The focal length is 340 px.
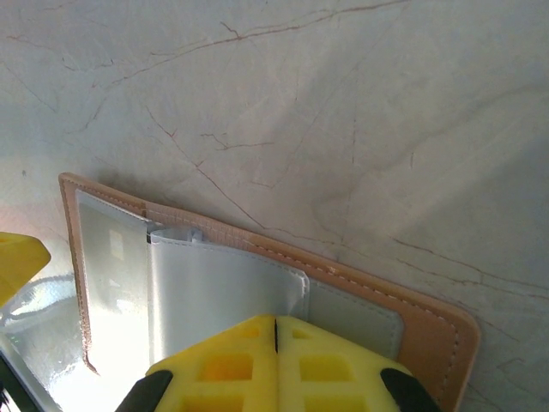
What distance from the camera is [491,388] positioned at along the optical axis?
0.069m

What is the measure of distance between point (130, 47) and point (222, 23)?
0.043m

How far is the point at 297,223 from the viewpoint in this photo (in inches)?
3.50

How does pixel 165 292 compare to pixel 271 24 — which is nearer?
pixel 271 24

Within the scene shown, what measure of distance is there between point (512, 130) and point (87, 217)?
0.468ft

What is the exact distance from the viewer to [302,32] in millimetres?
77

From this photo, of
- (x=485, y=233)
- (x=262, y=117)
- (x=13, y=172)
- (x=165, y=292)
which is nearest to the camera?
(x=485, y=233)

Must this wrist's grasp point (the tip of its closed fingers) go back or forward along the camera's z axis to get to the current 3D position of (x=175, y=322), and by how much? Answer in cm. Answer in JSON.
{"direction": "forward", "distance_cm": 2.6}

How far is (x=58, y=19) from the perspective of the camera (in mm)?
138

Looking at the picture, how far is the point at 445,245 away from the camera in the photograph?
0.224 feet

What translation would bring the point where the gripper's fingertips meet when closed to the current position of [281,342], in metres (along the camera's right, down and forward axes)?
(0.001, -0.005, -0.018)

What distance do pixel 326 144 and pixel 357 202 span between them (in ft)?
0.051

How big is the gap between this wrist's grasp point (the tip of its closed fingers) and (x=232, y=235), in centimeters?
3.1

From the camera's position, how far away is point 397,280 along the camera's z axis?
0.076 metres

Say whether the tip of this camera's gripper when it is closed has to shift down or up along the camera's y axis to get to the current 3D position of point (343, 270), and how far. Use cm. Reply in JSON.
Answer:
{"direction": "up", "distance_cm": 2.0}

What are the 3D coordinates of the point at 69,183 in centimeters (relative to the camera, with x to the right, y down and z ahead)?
(-8.5, -1.0, 14.2)

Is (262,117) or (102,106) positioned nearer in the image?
(262,117)

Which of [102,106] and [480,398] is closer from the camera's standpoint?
[480,398]

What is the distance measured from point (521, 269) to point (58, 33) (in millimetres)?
177

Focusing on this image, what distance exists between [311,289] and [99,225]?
0.304 ft

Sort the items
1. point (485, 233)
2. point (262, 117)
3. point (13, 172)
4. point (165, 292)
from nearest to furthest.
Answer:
point (485, 233), point (262, 117), point (165, 292), point (13, 172)

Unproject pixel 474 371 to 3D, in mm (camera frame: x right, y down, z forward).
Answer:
(43, 34, 70)

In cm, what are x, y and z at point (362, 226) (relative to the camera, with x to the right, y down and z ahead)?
(2.1, 0.4, 7.8)

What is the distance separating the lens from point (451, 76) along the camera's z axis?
6.2 cm

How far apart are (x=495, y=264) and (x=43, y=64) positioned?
18.8cm

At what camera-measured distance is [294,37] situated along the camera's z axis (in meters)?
0.078

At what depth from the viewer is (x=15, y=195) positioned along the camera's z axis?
0.693 feet
